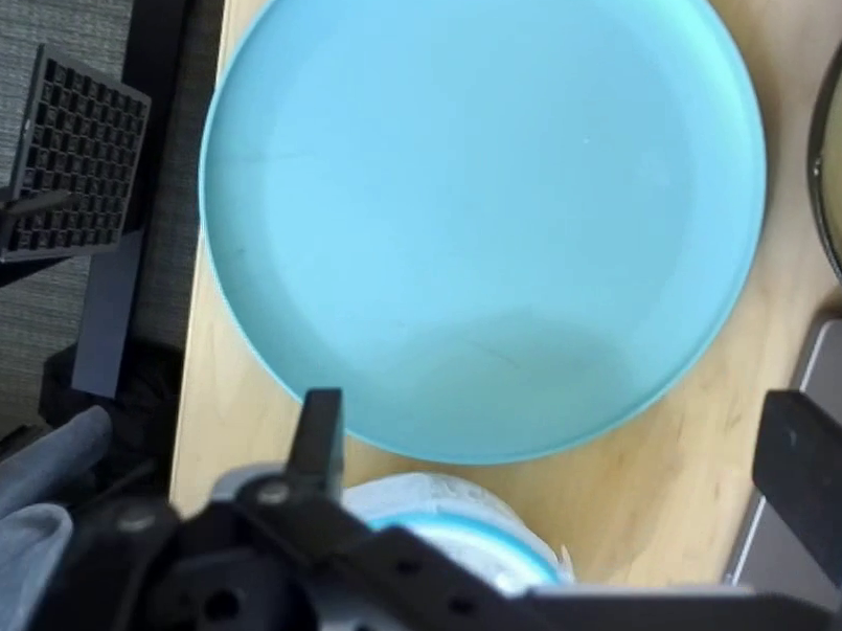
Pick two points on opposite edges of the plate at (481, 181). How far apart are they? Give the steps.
Actual span ~ 27.0 cm
Opposite edges: (200, 207), (764, 207)
Apparent span = 764 - 200 = 564 px
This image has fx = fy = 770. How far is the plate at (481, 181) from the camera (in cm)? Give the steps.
Distance = focal length * actual span / apparent span = 770 * 27.0 / 564 = 36.9 cm
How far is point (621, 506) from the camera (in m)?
0.42
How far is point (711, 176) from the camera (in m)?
0.37
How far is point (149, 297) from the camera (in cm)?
116.2
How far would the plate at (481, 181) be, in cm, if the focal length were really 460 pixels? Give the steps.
Distance = focal length * actual span / apparent span = 460 * 27.0 / 564 = 22.0 cm
